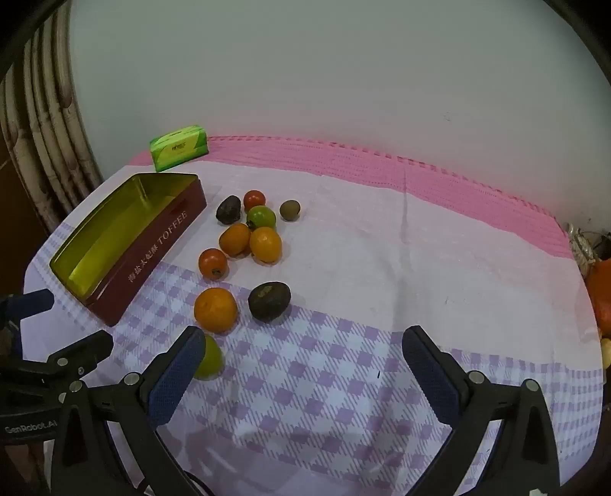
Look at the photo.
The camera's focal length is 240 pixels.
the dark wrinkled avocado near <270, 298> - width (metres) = 0.038
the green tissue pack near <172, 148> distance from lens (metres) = 0.409
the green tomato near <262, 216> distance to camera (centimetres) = 26.0
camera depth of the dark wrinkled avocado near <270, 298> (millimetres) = 192
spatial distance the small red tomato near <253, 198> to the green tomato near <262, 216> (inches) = 2.0
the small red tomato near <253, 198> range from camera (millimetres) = 297
